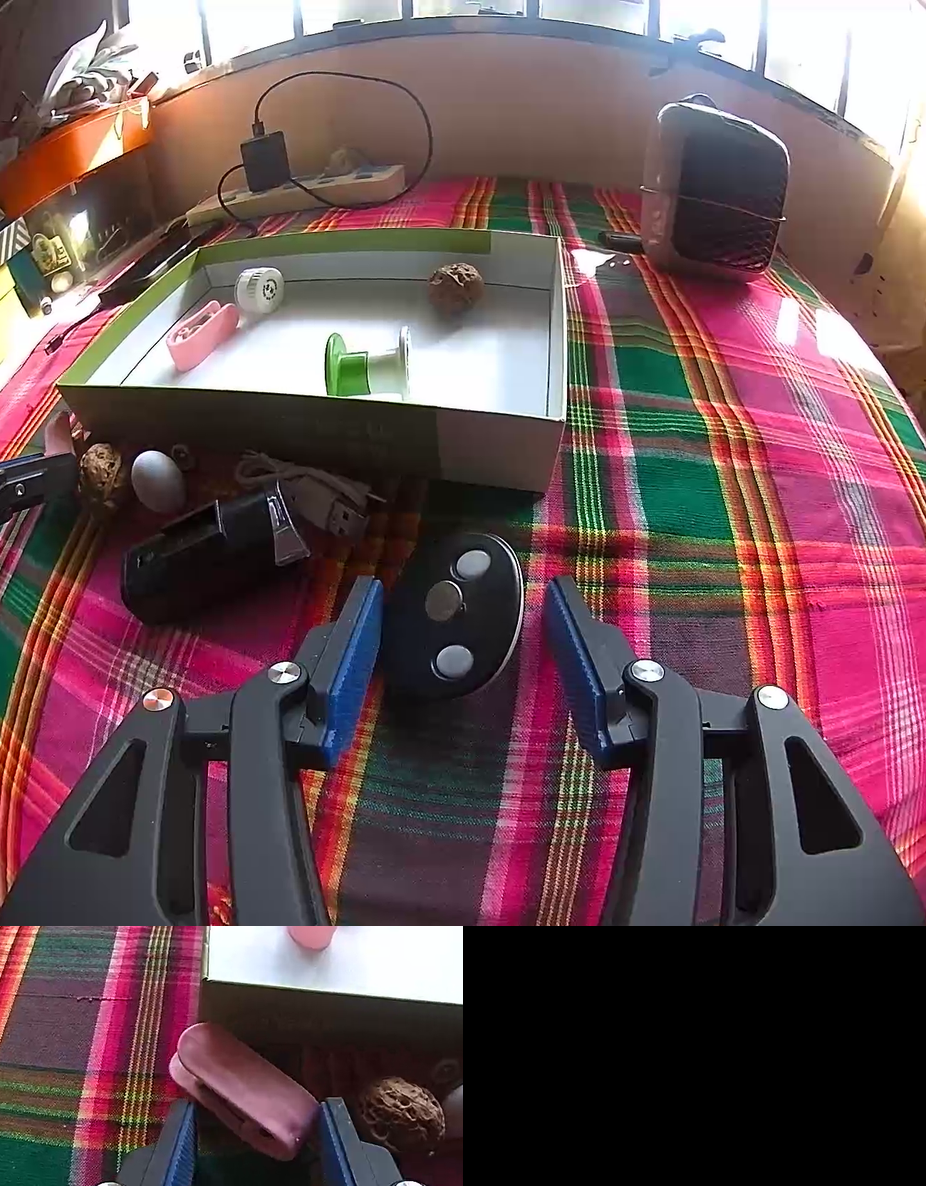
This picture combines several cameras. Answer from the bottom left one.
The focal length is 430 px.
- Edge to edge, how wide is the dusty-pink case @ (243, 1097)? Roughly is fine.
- About 0.02 meters
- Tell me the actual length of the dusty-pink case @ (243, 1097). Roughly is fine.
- About 0.05 meters
